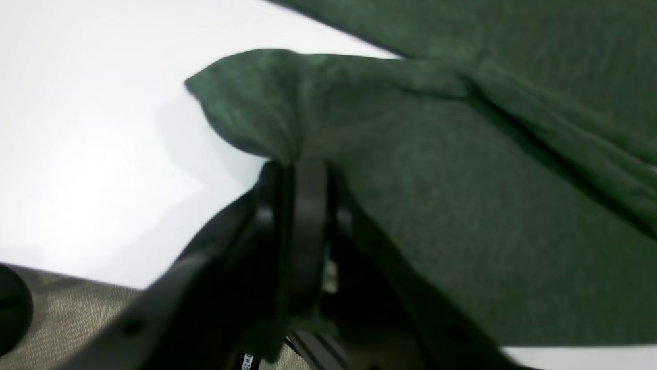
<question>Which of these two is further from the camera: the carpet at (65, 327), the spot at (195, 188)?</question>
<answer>the carpet at (65, 327)</answer>
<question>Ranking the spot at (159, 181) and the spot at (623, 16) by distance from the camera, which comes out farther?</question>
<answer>the spot at (623, 16)</answer>
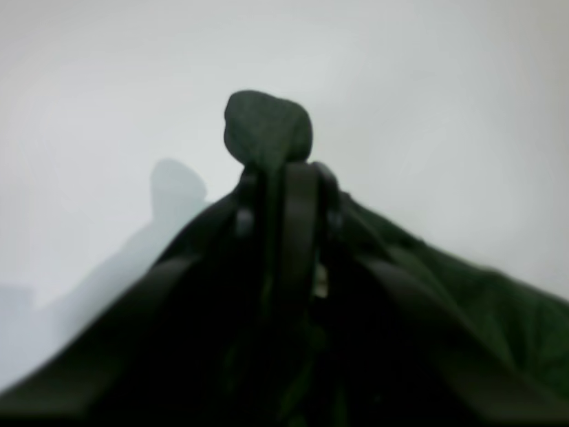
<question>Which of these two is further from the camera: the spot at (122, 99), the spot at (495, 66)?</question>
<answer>the spot at (495, 66)</answer>
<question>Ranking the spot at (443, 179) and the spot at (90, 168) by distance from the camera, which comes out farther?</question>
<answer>the spot at (443, 179)</answer>
